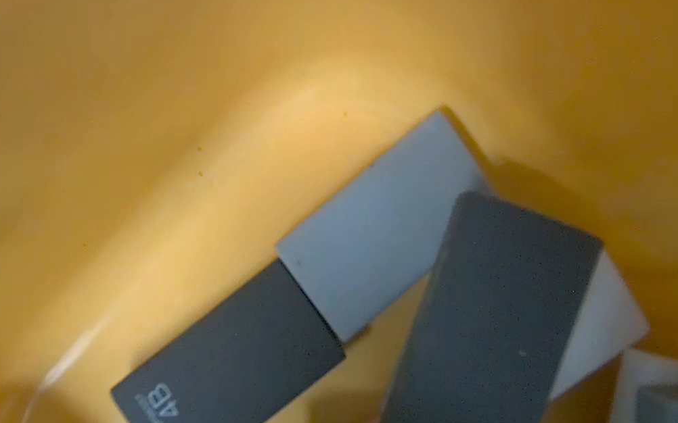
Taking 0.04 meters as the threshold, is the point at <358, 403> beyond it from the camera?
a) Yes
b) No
a)
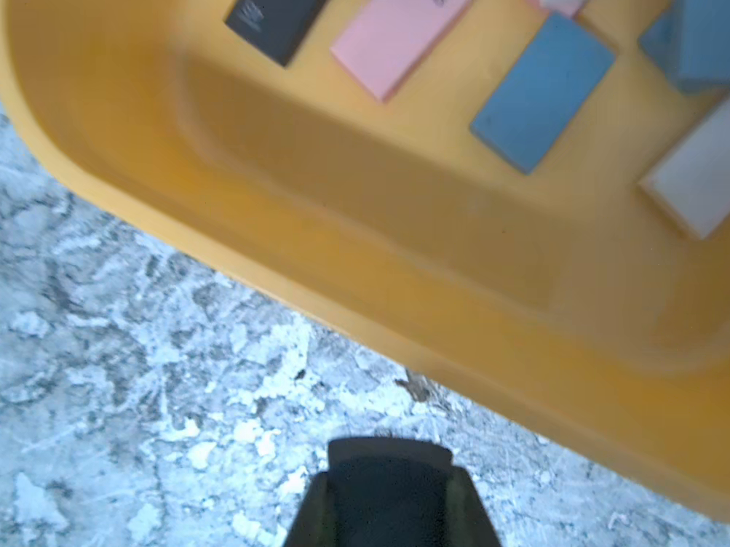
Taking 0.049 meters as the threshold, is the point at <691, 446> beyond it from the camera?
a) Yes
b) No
a)
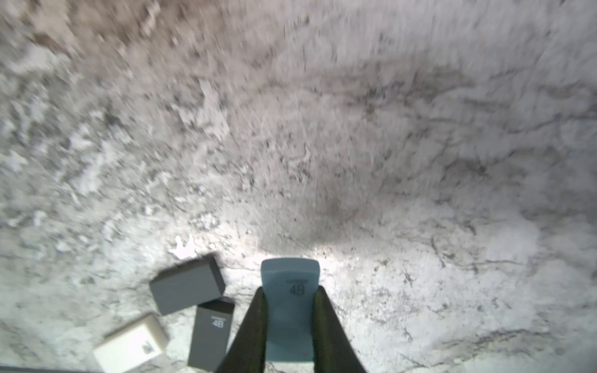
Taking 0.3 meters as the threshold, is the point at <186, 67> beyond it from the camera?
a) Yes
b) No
b)
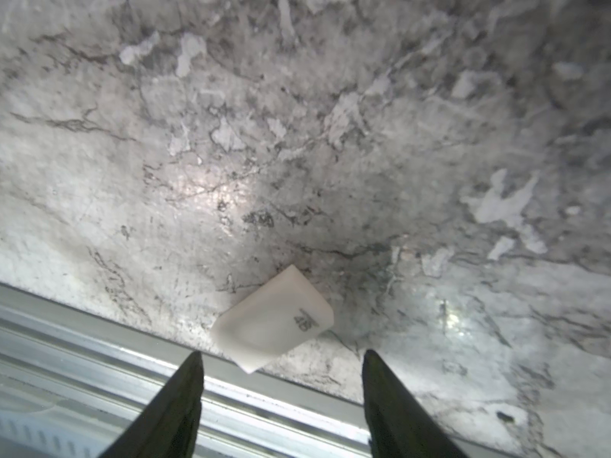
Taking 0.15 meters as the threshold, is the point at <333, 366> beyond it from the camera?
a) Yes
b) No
b)
